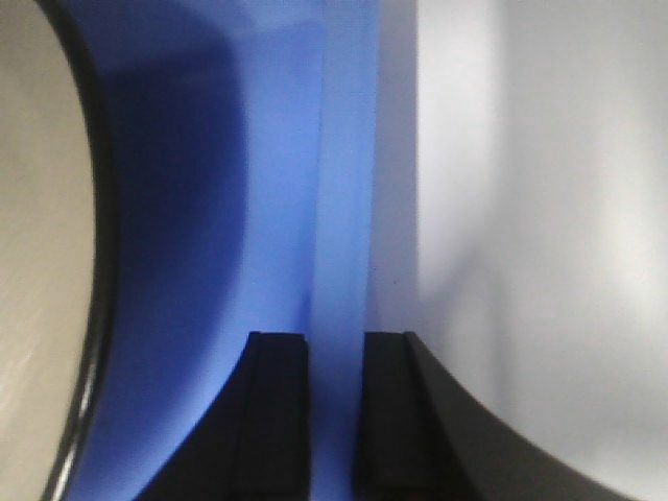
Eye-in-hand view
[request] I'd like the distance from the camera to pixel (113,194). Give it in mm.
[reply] 98
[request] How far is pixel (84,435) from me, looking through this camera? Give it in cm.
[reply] 8.9
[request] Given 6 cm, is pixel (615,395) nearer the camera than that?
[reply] no
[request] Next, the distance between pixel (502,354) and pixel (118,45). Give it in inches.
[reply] 6.0
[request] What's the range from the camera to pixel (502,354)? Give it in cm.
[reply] 13.4
